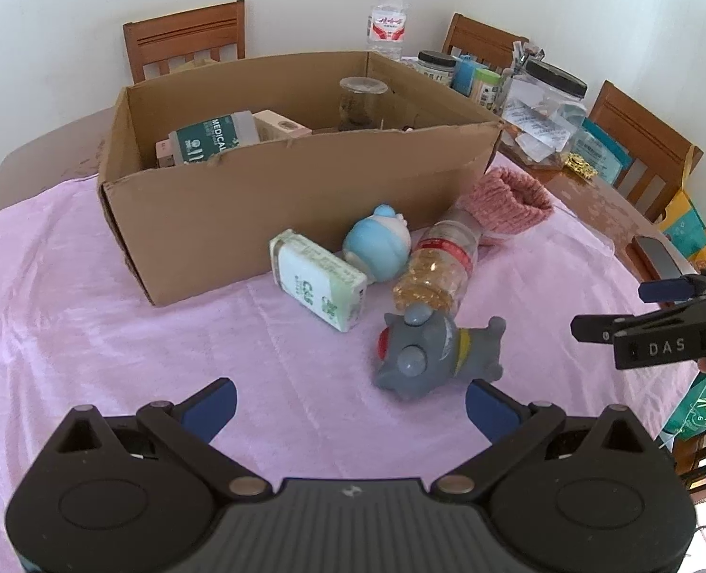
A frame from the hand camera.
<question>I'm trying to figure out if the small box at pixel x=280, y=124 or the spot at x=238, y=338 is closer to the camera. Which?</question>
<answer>spot at x=238, y=338</answer>
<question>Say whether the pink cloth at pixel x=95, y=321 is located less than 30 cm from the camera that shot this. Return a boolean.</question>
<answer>true</answer>
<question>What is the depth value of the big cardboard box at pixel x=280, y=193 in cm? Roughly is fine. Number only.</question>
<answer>20</answer>
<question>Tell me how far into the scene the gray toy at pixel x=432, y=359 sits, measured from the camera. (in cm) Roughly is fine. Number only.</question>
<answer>18</answer>
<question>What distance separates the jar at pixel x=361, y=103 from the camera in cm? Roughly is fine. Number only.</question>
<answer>30</answer>
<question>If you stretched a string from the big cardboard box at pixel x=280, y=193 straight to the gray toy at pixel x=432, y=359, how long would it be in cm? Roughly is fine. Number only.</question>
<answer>13</answer>
